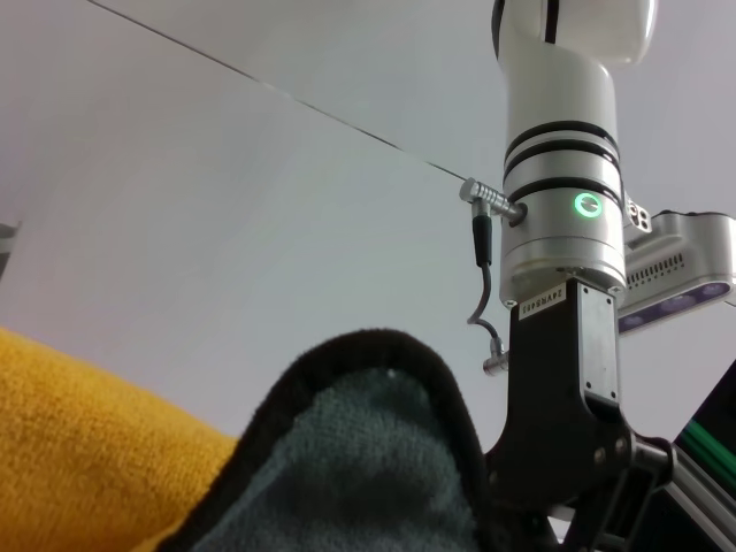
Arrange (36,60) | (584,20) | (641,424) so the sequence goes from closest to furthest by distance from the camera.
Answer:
(584,20) < (36,60) < (641,424)

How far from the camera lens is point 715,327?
0.81 m

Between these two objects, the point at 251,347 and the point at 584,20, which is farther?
the point at 251,347

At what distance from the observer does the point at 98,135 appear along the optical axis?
0.55 meters

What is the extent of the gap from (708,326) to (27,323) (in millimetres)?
710

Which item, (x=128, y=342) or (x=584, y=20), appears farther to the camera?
(x=128, y=342)

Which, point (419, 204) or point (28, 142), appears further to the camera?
point (419, 204)

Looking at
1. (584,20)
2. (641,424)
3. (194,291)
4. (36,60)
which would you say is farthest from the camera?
(641,424)

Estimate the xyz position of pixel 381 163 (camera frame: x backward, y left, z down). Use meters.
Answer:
(-0.616, -0.005, -0.101)

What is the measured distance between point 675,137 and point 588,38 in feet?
1.21

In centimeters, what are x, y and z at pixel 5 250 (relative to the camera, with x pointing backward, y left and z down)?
(-42.8, 22.6, -1.7)

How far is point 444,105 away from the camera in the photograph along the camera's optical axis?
60.2 cm

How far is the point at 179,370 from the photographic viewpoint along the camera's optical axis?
0.67m

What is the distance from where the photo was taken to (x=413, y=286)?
2.250 feet

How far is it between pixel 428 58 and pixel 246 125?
0.16 meters

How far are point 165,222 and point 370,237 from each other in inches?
7.21

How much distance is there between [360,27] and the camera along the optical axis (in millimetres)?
556

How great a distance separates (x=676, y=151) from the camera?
0.68 metres

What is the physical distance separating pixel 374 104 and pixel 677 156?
309 millimetres

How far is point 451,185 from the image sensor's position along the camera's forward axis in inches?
25.26

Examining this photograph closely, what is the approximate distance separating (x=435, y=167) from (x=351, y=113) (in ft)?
0.31

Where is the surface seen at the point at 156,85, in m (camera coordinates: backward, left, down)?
(-0.542, 0.169, -0.148)

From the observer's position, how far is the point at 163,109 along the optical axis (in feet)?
1.81
